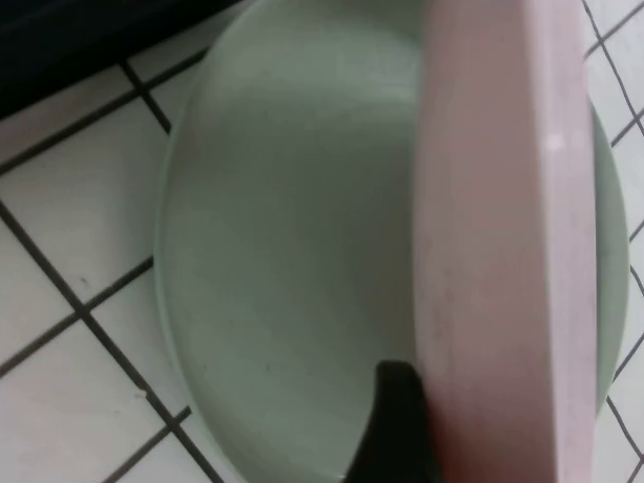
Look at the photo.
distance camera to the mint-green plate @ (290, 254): 20.8cm
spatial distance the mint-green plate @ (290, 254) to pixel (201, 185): 3.7cm
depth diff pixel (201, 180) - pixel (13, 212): 2.6cm
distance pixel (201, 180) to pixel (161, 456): 8.0cm
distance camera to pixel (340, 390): 21.1cm
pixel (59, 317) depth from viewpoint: 17.0cm
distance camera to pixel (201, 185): 19.3cm
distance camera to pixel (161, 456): 17.9cm
